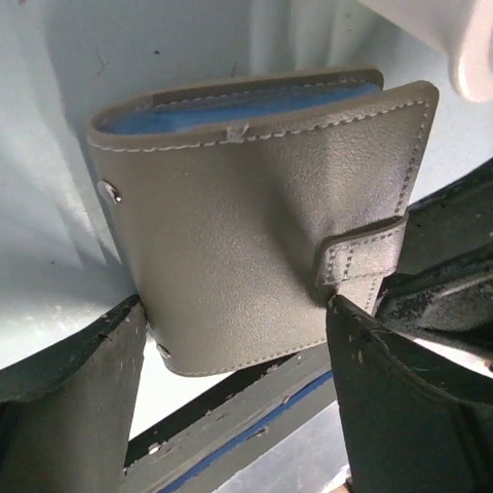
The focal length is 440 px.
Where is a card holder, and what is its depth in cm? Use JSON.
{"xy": [259, 168], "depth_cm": 10.8}
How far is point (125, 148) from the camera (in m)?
0.10
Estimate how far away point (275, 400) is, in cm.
28.3
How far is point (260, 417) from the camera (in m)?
0.29
